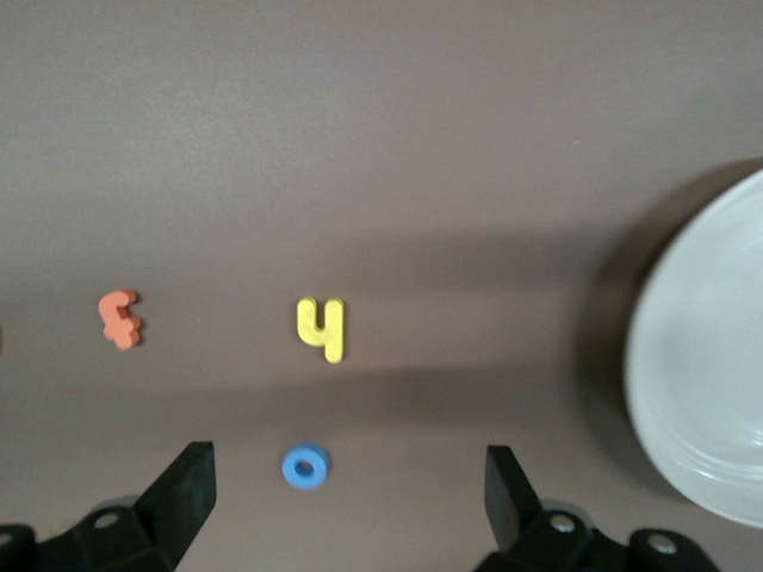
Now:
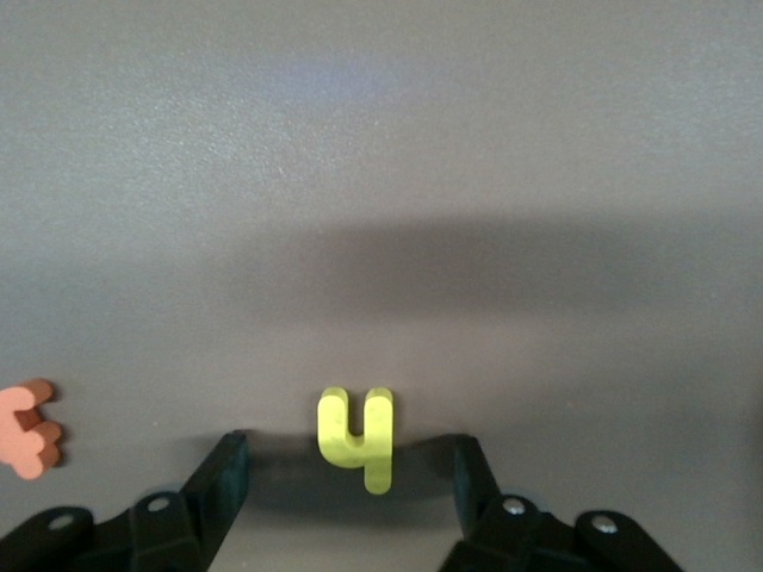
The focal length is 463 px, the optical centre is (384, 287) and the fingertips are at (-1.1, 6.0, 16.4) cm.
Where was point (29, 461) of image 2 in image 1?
[123, 338]
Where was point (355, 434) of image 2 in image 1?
[320, 326]
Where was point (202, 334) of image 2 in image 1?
[228, 264]
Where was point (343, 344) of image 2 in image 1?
[314, 271]
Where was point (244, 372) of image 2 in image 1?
[254, 287]
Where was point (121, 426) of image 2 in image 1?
[177, 320]
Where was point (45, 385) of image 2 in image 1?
[133, 293]
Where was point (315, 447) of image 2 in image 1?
[296, 333]
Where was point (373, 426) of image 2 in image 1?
[331, 319]
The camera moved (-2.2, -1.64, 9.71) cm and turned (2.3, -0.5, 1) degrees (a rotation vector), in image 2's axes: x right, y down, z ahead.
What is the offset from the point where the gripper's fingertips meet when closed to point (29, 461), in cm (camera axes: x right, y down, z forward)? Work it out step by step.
Match in image 1: (123, 338)
Lens distortion: small
Corrected for the turn = (123, 338) rotated by (-2.3, 0.5, -1) degrees = (128, 361)
Disparity in y = 361 - 461 = -100 px
Pixels from centre = 361 - 287 = 74 px
Depth = (focal length * move down - pixels from centre * move ahead) / disparity = (463 * (-1.64) - 74 * 9.71) / (-100) = (-759.32 - 718.54) / (-100) = -1477.86 / (-100) = 14.8 cm
Right of the camera: about -11.5 cm
Down from the camera: about 5.6 cm
From the fingertips = (right, down, depth) - fingertips = (-11.5, 5.6, 14.8) - (-1.1, 6.0, 16.4) = (-10.4, -0.4, -1.6) cm
Between the fingers? no
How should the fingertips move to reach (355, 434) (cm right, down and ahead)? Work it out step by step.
Match in image 1: (320, 326)
Lens distortion: small
Corrected for the turn = (320, 326) rotated by (-2.3, 0.5, -1) degrees = (325, 346)
Disparity in y = 346 - 434 = -88 px
Pixels from centre = 346 - 287 = 59 px
Depth = (focal length * move down - pixels from centre * move ahead) / disparity = (463 * (-1.64) - 59 * 9.71) / (-88) = (-759.32 - 572.89) / (-88) = -1332.21 / (-88) = 15.1 cm
Right of the camera = (x - centre x) * depth / focal length = (355 - 384) * 15.1 / 463 = -0.9 cm
Down from the camera = (y - centre y) * depth / focal length = (434 - 287) * 15.1 / 463 = 4.8 cm
From the fingertips = (right, down, depth) - fingertips = (-0.9, 4.8, 15.1) - (-1.1, 6.0, 16.4) = (0.2, -1.2, -1.3) cm
Between the fingers? maybe
